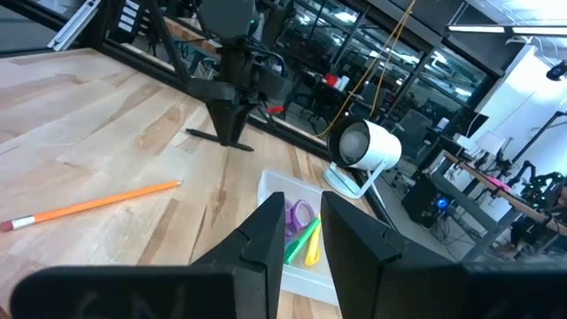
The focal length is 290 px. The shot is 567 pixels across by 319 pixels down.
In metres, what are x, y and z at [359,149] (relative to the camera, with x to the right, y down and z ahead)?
(0.159, -0.020, 0.600)

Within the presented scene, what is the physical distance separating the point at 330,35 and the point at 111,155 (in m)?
4.34

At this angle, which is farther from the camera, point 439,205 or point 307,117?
point 307,117

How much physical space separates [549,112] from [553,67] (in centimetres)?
73.5

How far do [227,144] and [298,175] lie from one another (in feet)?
0.72

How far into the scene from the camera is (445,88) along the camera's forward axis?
438.0 centimetres

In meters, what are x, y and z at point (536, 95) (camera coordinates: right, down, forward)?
(3.115, -0.782, 3.494)

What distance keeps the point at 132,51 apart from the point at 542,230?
367.8 cm

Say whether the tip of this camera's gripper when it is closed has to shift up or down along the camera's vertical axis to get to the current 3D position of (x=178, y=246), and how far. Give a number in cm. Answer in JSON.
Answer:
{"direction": "down", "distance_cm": 7.2}

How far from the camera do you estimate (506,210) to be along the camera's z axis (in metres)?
2.87

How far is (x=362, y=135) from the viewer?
599 mm

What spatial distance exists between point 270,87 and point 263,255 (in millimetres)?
372

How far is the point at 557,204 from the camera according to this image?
284.4cm

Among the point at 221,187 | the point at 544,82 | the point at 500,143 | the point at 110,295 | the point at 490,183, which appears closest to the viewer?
the point at 110,295

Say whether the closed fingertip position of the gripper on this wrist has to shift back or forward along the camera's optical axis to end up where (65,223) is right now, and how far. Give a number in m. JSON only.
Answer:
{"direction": "forward", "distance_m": 0.146}

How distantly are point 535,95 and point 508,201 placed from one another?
1724 millimetres

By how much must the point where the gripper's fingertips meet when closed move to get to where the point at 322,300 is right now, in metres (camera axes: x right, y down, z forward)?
(0.035, 0.142, 0.214)

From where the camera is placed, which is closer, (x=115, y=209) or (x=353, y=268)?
(x=353, y=268)

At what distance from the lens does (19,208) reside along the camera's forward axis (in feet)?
0.81

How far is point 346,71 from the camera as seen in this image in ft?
14.23

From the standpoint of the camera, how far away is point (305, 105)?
4.19 m

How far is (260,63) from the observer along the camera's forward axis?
411 millimetres

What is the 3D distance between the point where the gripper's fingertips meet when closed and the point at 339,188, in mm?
569

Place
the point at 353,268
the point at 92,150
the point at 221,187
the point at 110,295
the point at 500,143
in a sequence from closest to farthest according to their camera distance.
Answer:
the point at 110,295, the point at 353,268, the point at 92,150, the point at 221,187, the point at 500,143

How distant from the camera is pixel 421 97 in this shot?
14.404 feet

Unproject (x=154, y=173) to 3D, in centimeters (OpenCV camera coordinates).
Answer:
(-17.2, 1.9, 38.4)
